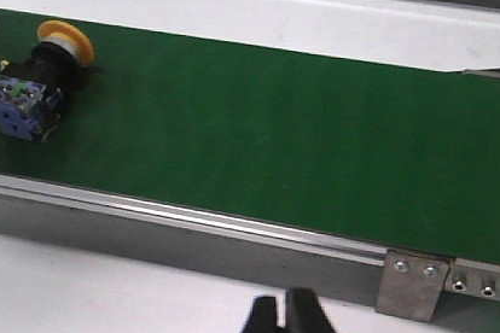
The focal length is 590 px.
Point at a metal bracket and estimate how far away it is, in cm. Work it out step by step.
Position in the image: (416, 275)
Edge pixels: (382, 279), (440, 291)
Size in pixels = √((440 − 382)² + (291 − 279)²) = 59 px
Physical size ≈ 3.2 cm
Distance = focal length × physical size / size in pixels = 590 × 3.2 / 59 = 32.0 cm
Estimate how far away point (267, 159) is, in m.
0.354
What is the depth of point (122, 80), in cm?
39.7
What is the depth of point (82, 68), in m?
0.404
